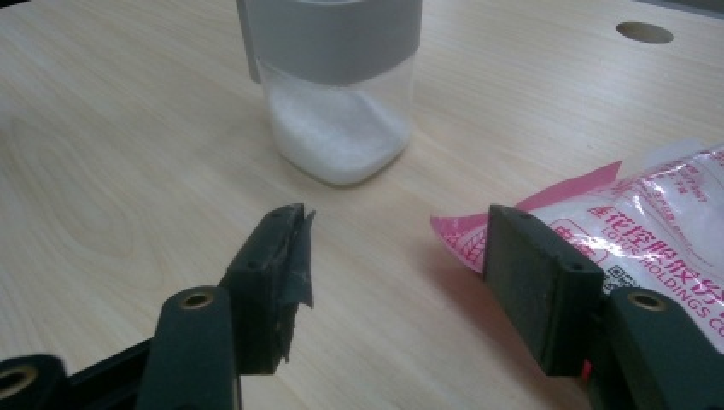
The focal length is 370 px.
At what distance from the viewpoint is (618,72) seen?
0.31 meters

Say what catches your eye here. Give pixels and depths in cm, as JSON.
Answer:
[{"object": "grey collar", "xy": [337, 43], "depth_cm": 15.3}]

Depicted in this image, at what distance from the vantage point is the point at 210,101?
281 mm

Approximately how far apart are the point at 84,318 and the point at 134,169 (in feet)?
0.33

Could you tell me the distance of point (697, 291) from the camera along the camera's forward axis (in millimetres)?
117

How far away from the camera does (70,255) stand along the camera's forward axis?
188mm

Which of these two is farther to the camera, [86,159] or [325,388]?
[86,159]

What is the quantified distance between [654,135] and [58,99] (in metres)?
0.44

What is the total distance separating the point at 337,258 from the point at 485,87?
0.636 feet

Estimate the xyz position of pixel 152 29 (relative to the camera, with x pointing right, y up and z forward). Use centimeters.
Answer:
(-20.8, 17.5, 36.8)

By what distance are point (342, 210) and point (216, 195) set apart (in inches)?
2.96

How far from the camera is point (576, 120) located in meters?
0.26

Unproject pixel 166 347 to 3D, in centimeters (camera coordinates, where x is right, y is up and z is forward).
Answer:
(-2.9, -2.1, 5.5)

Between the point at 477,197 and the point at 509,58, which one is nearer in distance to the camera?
the point at 477,197

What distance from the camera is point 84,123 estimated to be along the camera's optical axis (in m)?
0.26

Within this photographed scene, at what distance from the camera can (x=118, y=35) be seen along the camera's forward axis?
1.183 feet

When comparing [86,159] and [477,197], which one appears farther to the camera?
[86,159]

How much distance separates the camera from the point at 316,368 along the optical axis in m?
0.15
